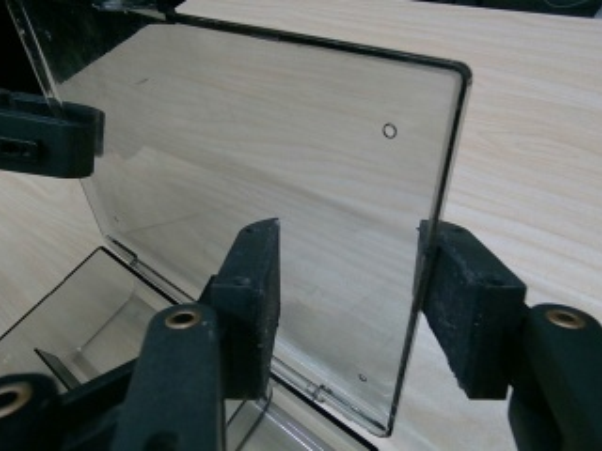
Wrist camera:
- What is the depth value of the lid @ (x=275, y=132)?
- 3.6 inches.
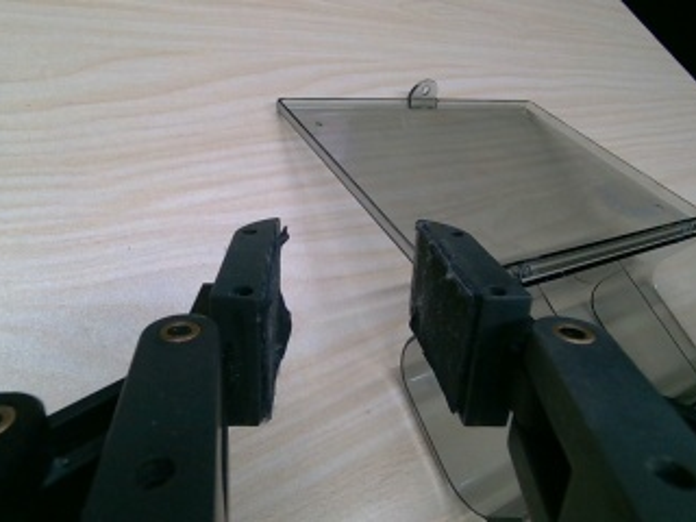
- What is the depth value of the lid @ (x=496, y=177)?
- 10.4 inches.
